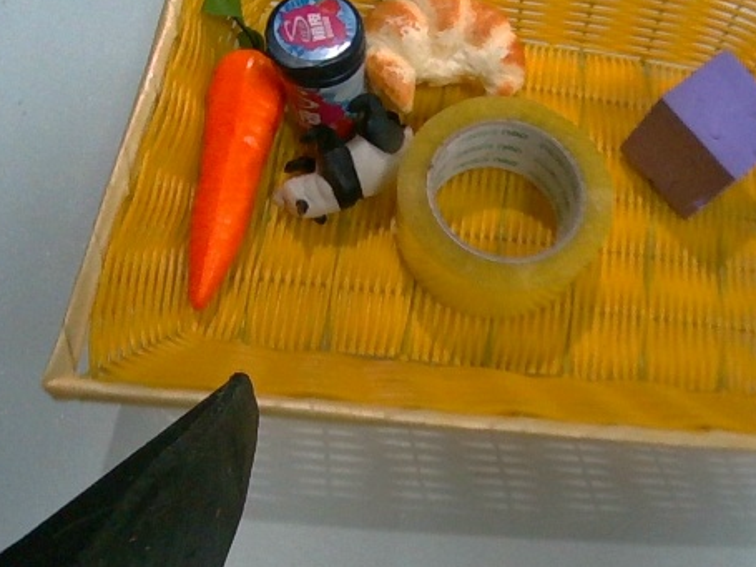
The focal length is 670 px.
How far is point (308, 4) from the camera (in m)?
0.313
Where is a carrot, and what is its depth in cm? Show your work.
Pixel: (236, 173)
Edges: (220, 286), (252, 50)
Apparent size = sqrt((252 - 220)**2 + (286 - 50)**2) = 238 px
Physical size ~ 12.4 cm
Depth = focal length * physical size / apparent size = 670 * 12.4 / 238 = 34.9 cm
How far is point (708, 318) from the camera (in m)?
0.370
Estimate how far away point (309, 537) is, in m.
0.314
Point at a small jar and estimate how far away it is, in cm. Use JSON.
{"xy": [316, 40], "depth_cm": 30.7}
